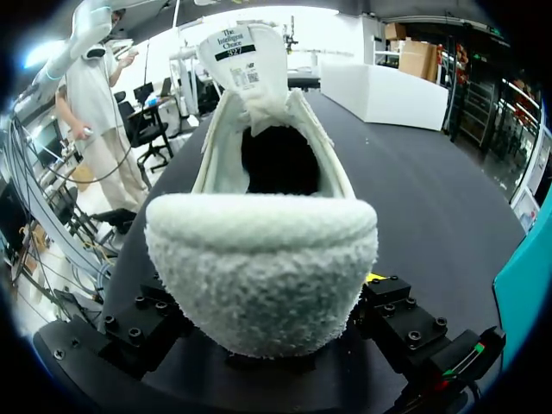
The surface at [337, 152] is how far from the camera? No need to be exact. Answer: approximately 10in
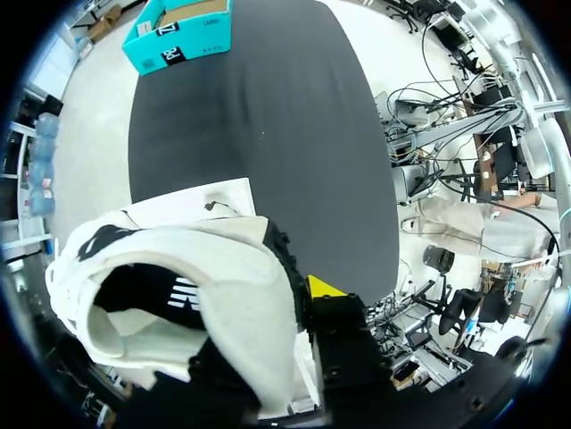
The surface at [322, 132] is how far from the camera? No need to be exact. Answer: approximately 17in
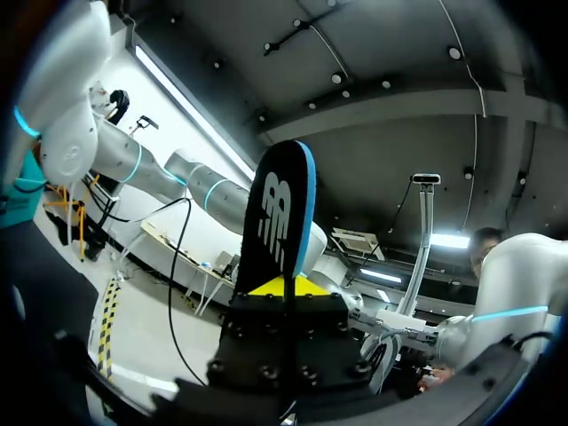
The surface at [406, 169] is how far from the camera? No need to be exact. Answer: approximately 90in
